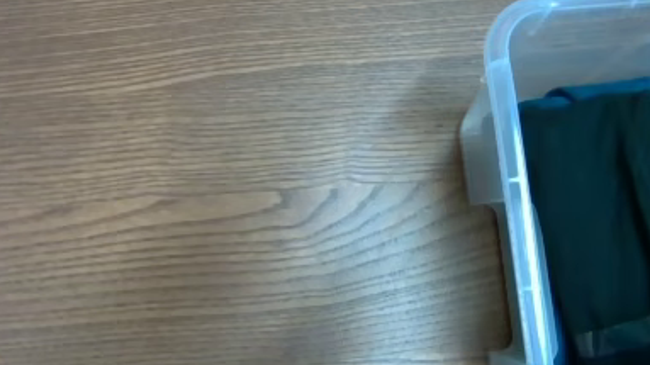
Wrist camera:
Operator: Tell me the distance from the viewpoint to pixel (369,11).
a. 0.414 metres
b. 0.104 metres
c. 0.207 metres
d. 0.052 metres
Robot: a.
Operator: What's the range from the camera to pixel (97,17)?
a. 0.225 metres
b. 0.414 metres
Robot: b.
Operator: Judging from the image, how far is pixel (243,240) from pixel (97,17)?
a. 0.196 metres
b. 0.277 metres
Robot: a.
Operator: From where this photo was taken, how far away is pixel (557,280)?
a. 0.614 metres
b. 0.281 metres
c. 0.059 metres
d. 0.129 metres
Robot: b.
